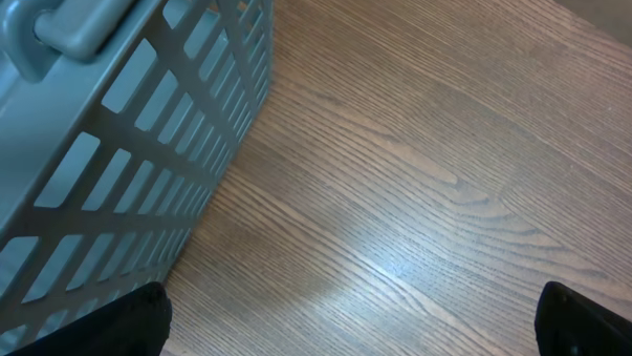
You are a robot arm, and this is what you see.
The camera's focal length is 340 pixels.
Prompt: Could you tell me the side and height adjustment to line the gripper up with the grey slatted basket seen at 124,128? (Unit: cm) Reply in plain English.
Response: Shift it 7.3 centimetres to the left and 3.7 centimetres up.

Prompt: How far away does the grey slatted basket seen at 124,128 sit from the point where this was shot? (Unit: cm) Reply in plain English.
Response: 11.8 centimetres or so.

